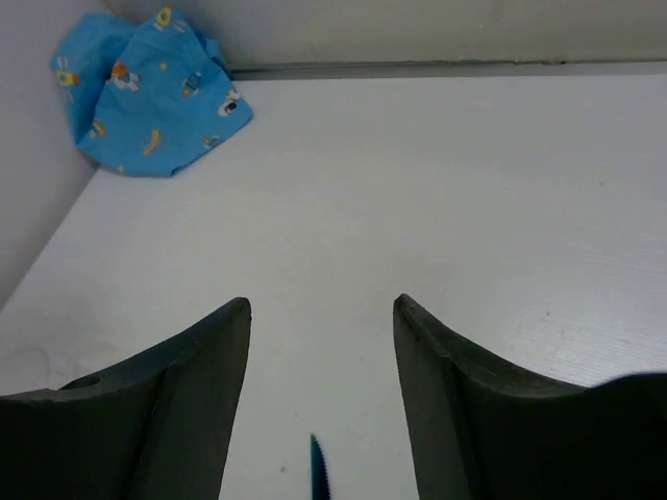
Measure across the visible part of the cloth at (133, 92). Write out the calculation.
True size ≈ 28.0 cm
Endpoints: (70, 125), (219, 49)
Size in the image = √((219 - 70)² + (125 - 49)²) = 167 px
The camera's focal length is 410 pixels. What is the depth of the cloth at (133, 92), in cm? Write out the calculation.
Depth = focal length · true size / size in the image = 410 · 28.0 / 167 = 68.7 cm
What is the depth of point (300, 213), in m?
0.497
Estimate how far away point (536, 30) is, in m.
0.475
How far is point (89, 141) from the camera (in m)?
0.681
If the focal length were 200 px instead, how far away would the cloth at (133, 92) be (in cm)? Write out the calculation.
Depth = focal length · true size / size in the image = 200 · 28.0 / 167 = 33.5 cm
